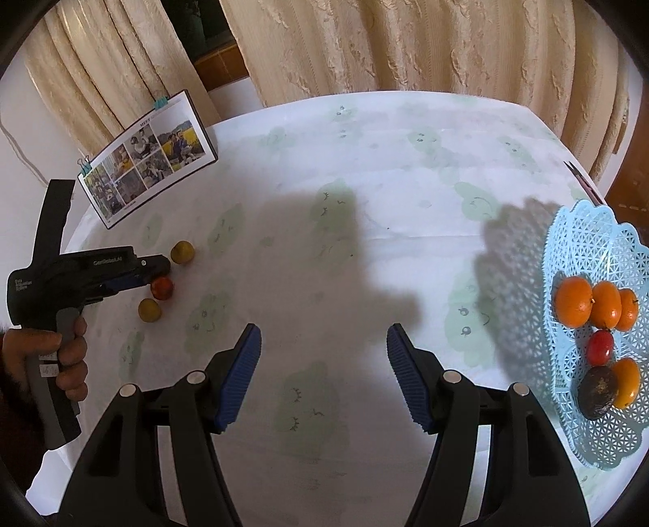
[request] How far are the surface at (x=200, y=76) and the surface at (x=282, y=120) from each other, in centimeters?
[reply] ~45.7 cm.
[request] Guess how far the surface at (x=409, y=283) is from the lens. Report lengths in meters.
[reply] ~0.182 m.
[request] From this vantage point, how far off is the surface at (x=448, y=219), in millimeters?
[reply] ~203 mm.
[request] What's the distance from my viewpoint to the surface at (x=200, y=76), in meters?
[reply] ~0.520 m.
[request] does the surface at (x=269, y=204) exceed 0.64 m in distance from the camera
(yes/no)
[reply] No.
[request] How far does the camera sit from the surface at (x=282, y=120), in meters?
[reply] ~0.374 m.
